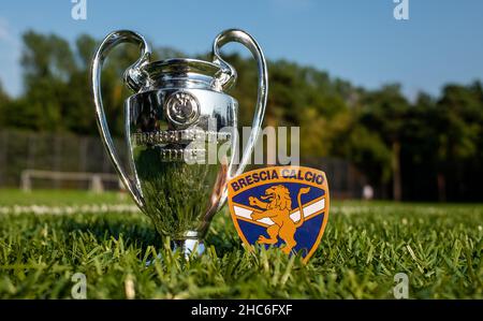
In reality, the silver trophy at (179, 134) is 12.4 cm wide.
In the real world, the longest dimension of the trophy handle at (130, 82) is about 11.9 cm.
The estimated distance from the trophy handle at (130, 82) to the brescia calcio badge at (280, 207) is 13.1 cm.
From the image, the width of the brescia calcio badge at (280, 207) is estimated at 6.3 cm.
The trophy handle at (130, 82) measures 3.2 cm across.
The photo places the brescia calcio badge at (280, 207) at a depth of 42.5 cm.
